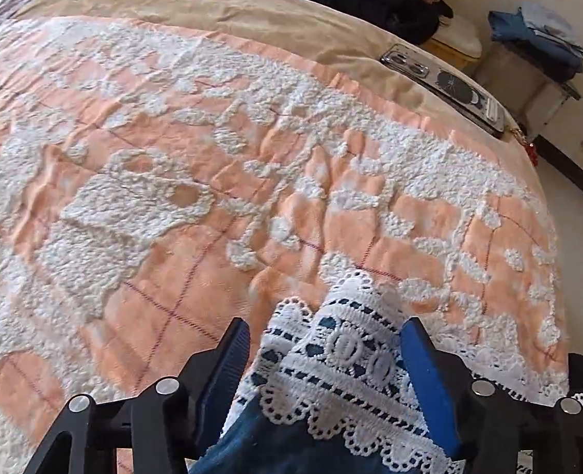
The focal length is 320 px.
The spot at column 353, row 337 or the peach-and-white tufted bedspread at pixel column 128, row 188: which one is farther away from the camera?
Of the spot at column 353, row 337 and the peach-and-white tufted bedspread at pixel column 128, row 188, the one sitting further away is the peach-and-white tufted bedspread at pixel column 128, row 188.

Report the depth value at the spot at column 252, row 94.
Seen from the camera, the spot at column 252, row 94 lies at a depth of 21.7 cm.

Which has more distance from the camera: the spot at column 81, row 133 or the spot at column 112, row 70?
Between the spot at column 81, row 133 and the spot at column 112, row 70, the one that lies farther from the camera is the spot at column 112, row 70.

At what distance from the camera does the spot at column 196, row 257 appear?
The depth of the spot at column 196, row 257 is 15.0 cm.

